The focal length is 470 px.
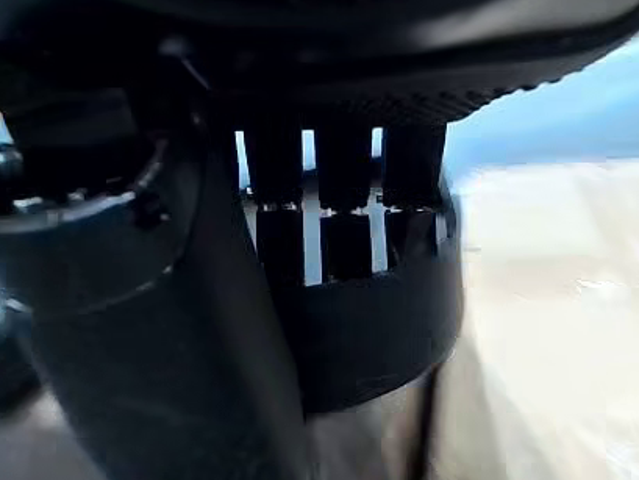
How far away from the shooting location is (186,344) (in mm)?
67

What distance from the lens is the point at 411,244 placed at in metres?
0.104

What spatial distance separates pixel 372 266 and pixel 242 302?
4.3 centimetres

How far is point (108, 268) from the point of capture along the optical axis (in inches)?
2.32

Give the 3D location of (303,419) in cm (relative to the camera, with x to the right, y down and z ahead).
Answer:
(-0.3, 3.6, 9.4)

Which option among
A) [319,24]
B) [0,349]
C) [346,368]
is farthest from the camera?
[0,349]

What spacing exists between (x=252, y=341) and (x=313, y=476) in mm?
36

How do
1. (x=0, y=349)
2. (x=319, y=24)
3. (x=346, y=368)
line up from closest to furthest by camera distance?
(x=319, y=24)
(x=346, y=368)
(x=0, y=349)

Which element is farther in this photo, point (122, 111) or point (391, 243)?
point (391, 243)

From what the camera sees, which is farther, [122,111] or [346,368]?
[346,368]

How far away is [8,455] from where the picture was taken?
159 millimetres

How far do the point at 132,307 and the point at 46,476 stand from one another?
0.134m

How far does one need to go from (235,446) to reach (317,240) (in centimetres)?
6.2

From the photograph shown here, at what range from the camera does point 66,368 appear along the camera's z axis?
0.211 feet

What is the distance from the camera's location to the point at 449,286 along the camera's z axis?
10.9 cm

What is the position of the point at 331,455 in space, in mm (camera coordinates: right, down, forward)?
(3, 60, 128)

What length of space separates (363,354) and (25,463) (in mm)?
133

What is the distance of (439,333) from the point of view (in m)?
0.110

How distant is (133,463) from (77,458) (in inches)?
3.73

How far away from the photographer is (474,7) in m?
0.055

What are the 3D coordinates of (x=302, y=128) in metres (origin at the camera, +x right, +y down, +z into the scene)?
(-0.003, -0.021, 0.089)

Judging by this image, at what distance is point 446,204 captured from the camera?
0.108 m
